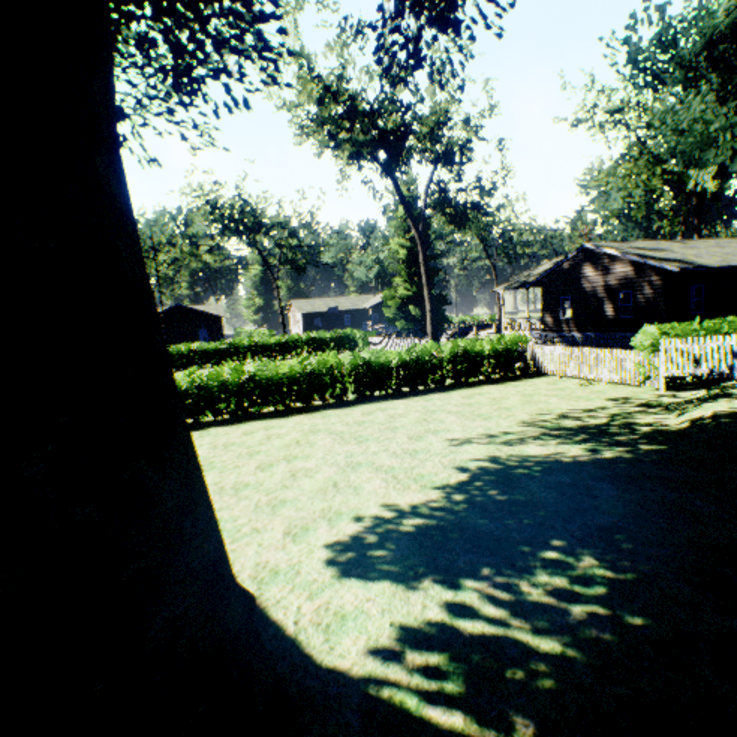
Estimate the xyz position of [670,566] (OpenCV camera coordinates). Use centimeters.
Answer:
(378, 250, 575)

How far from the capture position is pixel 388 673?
4.56m

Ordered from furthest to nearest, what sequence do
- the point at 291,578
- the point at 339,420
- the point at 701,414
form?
the point at 339,420, the point at 701,414, the point at 291,578

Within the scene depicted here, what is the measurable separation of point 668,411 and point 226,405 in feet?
47.7

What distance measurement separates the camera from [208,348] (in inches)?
1642

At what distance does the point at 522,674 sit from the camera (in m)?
4.34

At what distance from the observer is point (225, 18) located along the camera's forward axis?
874cm

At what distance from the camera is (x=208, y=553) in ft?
10.9

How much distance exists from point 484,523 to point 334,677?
3.63 meters

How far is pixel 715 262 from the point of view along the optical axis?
25.2 m

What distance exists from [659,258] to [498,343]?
482 inches

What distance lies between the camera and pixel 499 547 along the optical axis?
6.68 metres

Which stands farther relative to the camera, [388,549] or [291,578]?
[388,549]

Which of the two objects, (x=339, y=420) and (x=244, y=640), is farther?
(x=339, y=420)

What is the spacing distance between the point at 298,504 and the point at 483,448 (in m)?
4.72

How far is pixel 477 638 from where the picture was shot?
4.89 metres

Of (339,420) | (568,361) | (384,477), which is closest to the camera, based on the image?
(384,477)

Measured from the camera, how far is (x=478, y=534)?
715cm

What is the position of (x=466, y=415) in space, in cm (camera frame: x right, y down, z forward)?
(312, 153, 1500)

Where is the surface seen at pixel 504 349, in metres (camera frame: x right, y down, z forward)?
(6.10, -0.79, 21.22)

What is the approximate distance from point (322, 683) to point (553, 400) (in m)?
13.4

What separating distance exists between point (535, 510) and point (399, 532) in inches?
90.9
